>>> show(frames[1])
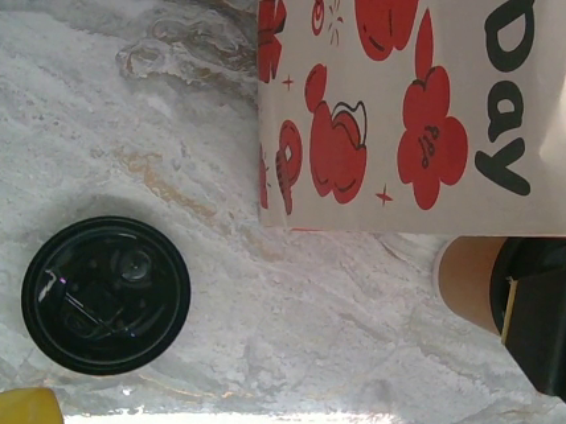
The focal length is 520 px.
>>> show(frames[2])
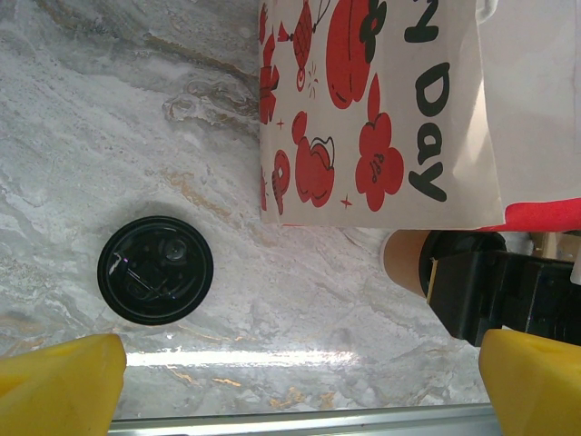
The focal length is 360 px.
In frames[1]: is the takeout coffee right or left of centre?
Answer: Right
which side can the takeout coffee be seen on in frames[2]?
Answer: Right
